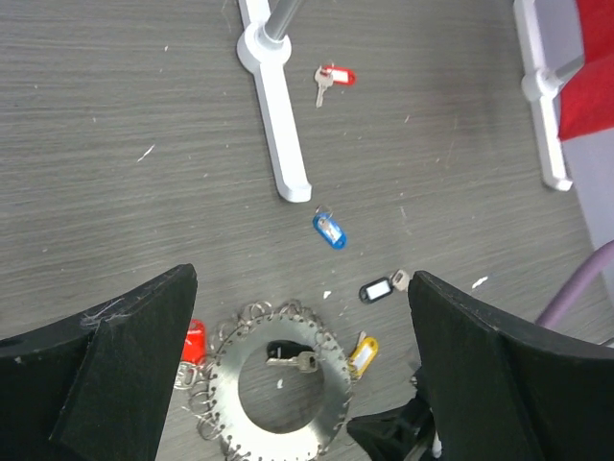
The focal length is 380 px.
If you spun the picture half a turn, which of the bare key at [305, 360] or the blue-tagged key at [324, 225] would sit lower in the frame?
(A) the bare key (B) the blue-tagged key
B
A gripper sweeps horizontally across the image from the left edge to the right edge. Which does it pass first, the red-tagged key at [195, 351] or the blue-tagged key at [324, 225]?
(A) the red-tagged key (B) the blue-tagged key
A
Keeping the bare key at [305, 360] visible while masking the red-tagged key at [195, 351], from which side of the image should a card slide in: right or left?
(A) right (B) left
B
